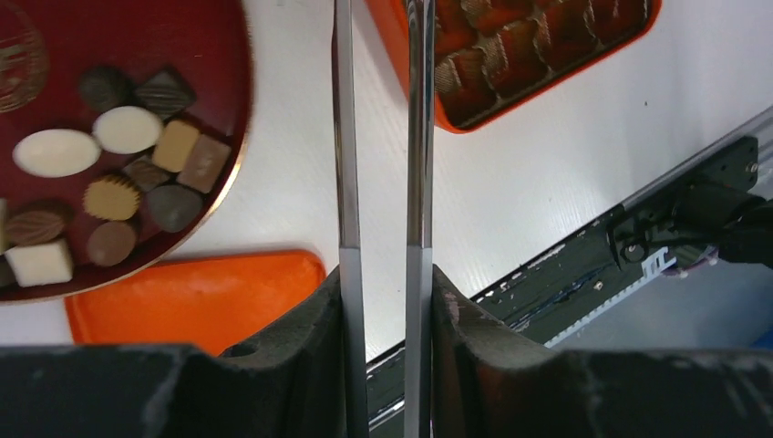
### Work out how long the chocolate located at [208, 159] is. No need to be exact. Answer in a sentence.
In the real world, the longest dimension of the chocolate located at [208, 159] is about 4 cm.

### How far from the orange box located at [513, 45] is the red plate located at [138, 36]? No need to be exact. Answer in a sentence.
Measured point to point, the red plate located at [138, 36] and the orange box located at [513, 45] are 24 cm apart.

